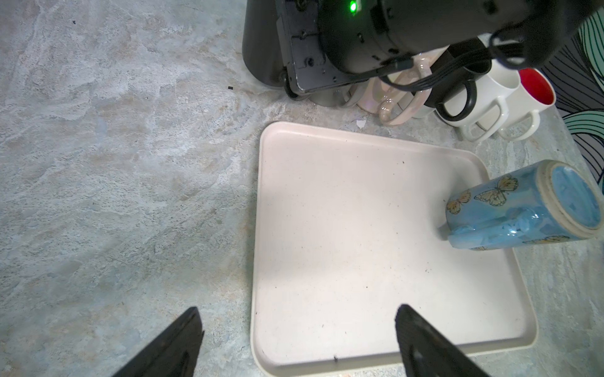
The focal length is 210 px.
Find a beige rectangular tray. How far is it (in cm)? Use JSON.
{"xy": [353, 254], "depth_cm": 26.3}
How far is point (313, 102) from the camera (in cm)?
32.7
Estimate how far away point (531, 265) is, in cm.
33.3
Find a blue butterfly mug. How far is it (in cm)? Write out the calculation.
Position in the image: (535, 206)
Endpoints: (520, 169), (528, 244)
Apparent span = √((528 - 520)² + (244 - 169)²) = 75 px
True span ≈ 8.0 cm
Depth = focal length · true span / apparent span = 210 · 8.0 / 75 = 22.4 cm
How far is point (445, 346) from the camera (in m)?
0.07
